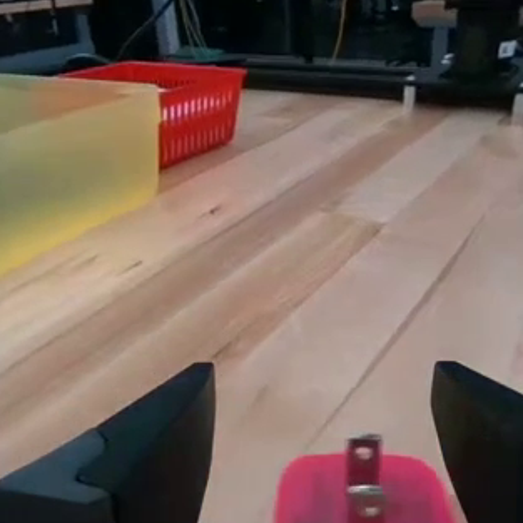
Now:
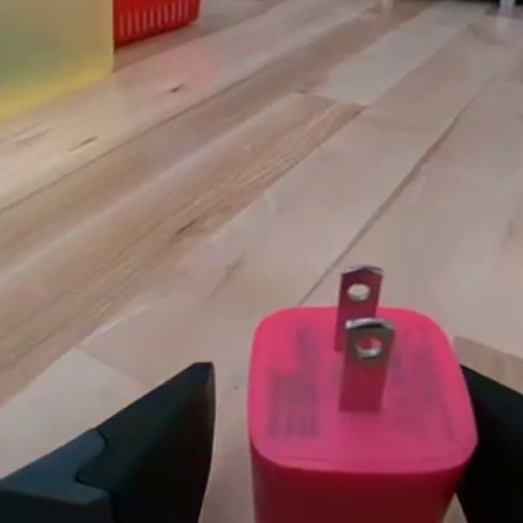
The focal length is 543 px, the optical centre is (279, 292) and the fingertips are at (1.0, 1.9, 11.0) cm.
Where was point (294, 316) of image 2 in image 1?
[312, 463]
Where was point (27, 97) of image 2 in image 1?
[82, 224]
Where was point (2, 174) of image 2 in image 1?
[61, 299]
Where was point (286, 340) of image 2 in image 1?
[305, 486]
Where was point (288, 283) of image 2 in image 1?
[312, 407]
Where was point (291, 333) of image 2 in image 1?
[309, 479]
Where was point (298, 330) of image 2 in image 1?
[315, 476]
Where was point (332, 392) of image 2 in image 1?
out of view
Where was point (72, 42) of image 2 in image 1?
[122, 171]
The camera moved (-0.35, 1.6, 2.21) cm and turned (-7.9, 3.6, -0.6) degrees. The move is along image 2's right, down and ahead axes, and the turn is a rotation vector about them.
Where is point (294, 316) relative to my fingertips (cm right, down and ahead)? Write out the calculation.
In image 1: (312, 463)
Lens distortion: small
With the camera's turn undone = (312, 463) rotated by (7.9, -3.6, 0.6) degrees = (276, 384)
Parallax in y = 384 - 316 = 68 px
Pixels from centre = 384 - 292 = 92 px
Depth = (focal length * move down - pixels from centre * move ahead) / parallax = (543 * 1.6 - 92 * 2.21) / 68 = (868.8 - 203.32) / 68 = 665.48 / 68 = 9.8 cm
Right of the camera = (x - centre x) * depth / focal length = (294 - 279) * 9.8 / 543 = 0.3 cm
Down from the camera = (y - centre y) * depth / focal length = (316 - 292) * 9.8 / 543 = 0.4 cm
From the fingertips = (right, down, depth) - fingertips = (0.3, 0.4, 9.8) - (1.0, 1.9, 11.0) = (-0.7, -1.5, -1.2) cm
Between the fingers? maybe
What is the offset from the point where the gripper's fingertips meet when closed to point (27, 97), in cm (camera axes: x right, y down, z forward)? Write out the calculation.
In image 1: (82, 224)
Lens distortion: small
With the camera's turn undone = (82, 224) rotated by (7.9, -3.6, 0.6) degrees = (37, 141)
Parallax in y = 141 - 97 = 44 px
Pixels from centre = 141 - 292 = -151 px
Depth = (focal length * move down - pixels from centre * move ahead) / parallax = (543 * 1.6 - (-151) * 2.21) / 44 = (868.8 - (-333.71)) / 44 = 1202.51 / 44 = 27.3 cm
Right of the camera: about -12.8 cm
Down from the camera: about -9.9 cm
From the fingertips = (right, down, depth) - fingertips = (-12.8, -9.9, 27.3) - (1.0, 1.9, 11.0) = (-13.8, -11.8, 16.3) cm
Between the fingers? no
